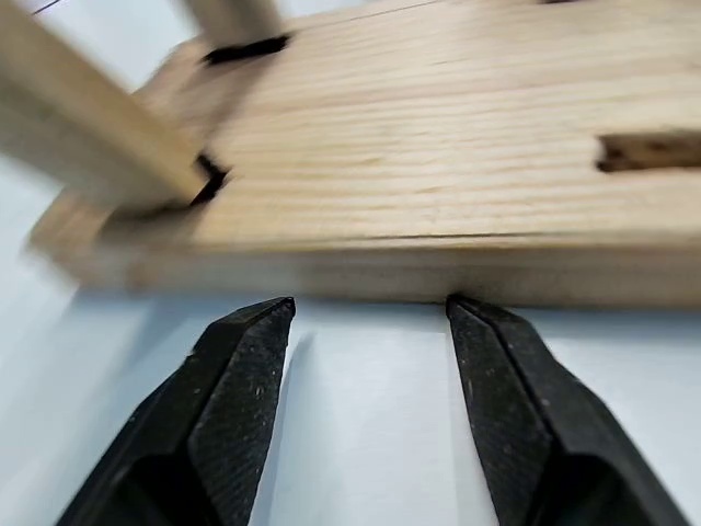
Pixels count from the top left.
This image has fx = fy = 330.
Prompt: What's the as-the-crow-flies distance from the surface at (176, 341) to the surface at (62, 101)?
A. 16 centimeters B. 8 centimeters C. 33 centimeters D. 4 centimeters
Response: B

Prompt: Find the distance between the surface at (190, 186) and the camera.
A. 28 centimeters B. 17 centimeters C. 44 centimeters D. 11 centimeters
Response: D

Prompt: Which object, the surface at (62, 101) or the surface at (67, 305), has more distance to the camera?
A. the surface at (67, 305) B. the surface at (62, 101)
Response: A

Prompt: what is distance of the surface at (291, 218) to the camera
A. 19 centimeters B. 37 centimeters C. 72 centimeters D. 10 centimeters
Response: D

Prompt: What depth would a depth sensor at the camera report for the surface at (204, 246)?
A. 4 centimeters B. 10 centimeters C. 3 centimeters D. 7 centimeters
Response: B

